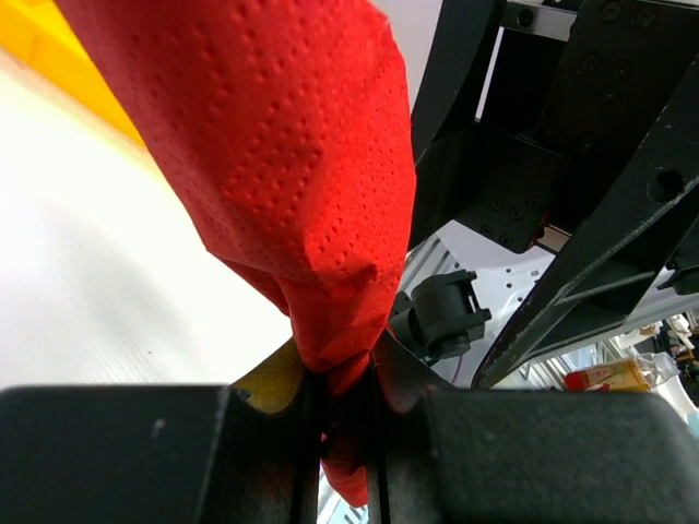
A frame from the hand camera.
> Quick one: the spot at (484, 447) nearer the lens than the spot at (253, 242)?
yes
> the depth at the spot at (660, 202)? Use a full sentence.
The spot at (660, 202) has a depth from the camera of 11.9 cm.
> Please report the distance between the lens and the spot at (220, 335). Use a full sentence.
The spot at (220, 335) sits 41.3 cm from the camera.
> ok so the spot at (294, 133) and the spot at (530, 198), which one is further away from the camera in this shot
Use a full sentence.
Looking at the spot at (294, 133) and the spot at (530, 198), the one further back is the spot at (530, 198).
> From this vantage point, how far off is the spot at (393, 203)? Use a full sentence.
Along the camera's viewing axis, the spot at (393, 203) is 8.2 cm out.
